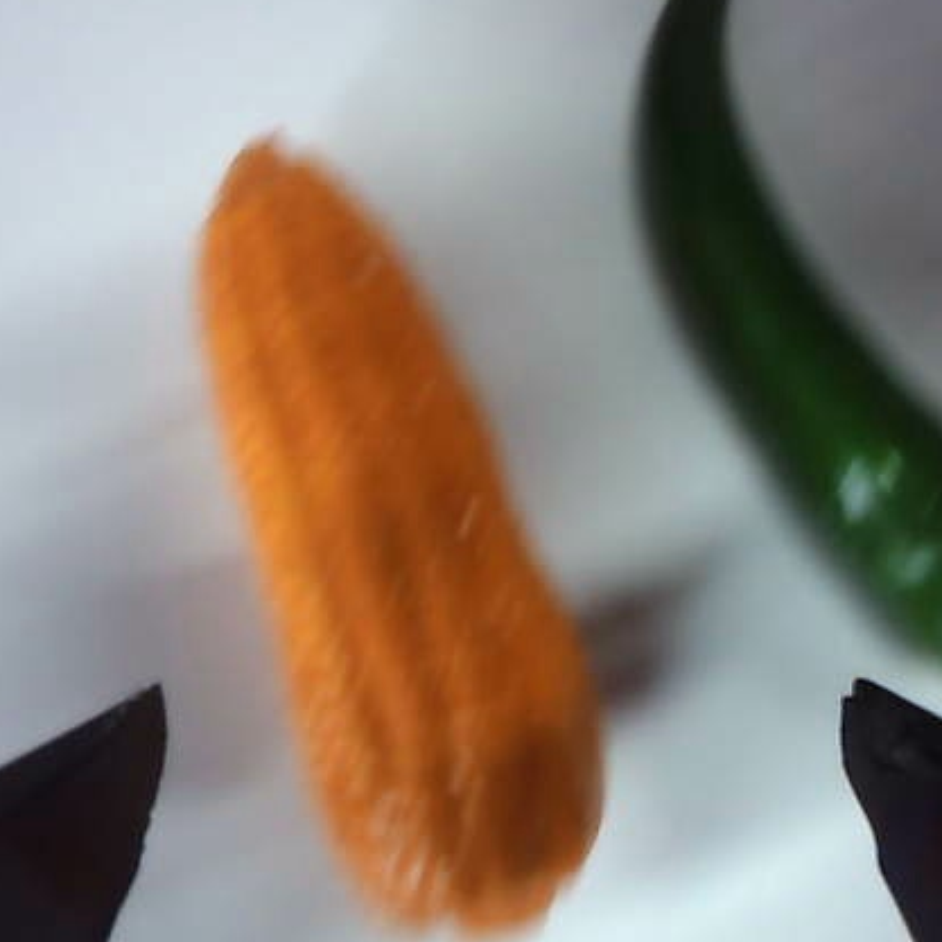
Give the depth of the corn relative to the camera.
It's 151 millimeters away.

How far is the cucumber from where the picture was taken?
183 millimeters from the camera.

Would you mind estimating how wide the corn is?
It's about 42 millimeters across.

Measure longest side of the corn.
Roughly 131 millimeters.

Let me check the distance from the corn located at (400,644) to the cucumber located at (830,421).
roughly 88 millimeters

